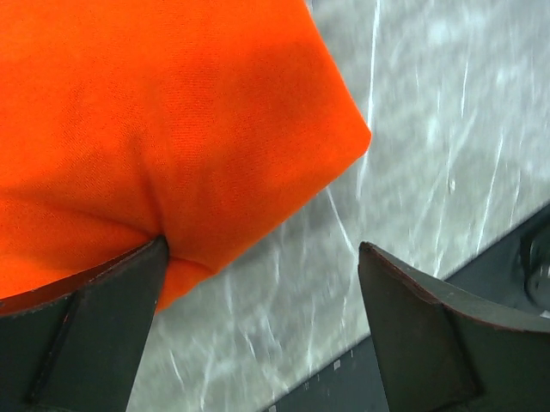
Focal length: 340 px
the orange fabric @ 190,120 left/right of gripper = left
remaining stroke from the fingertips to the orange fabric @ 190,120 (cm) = 2
